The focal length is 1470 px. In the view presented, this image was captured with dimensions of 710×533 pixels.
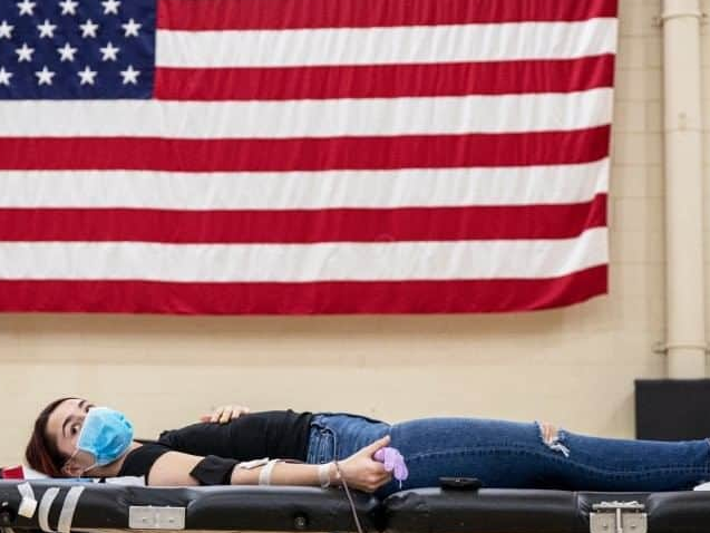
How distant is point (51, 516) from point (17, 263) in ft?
12.1

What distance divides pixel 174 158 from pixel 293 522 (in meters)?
3.80

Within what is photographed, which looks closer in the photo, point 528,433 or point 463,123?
point 528,433

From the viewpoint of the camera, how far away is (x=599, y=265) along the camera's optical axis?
6.57 m

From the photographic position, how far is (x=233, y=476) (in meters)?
3.52

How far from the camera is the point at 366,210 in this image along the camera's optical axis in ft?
22.0

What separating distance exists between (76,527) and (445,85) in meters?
3.83

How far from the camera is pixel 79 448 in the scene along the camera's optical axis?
3.84m

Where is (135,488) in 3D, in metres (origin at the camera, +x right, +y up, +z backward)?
(-0.49, -0.50, -3.32)

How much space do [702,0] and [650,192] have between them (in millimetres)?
948

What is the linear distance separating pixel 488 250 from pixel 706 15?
5.00ft

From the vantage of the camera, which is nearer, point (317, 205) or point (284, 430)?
point (284, 430)

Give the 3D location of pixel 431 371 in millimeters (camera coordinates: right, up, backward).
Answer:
(349, -478, -6714)

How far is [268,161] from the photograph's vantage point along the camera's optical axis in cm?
678

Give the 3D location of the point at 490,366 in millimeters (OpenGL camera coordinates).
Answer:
(616, -451, -6701)

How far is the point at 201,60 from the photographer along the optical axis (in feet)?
22.5

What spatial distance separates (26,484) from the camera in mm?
3332

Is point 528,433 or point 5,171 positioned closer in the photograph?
point 528,433

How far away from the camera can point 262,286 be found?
22.0 feet

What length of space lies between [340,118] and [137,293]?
1231 millimetres

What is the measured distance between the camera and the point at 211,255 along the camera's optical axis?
6747 mm
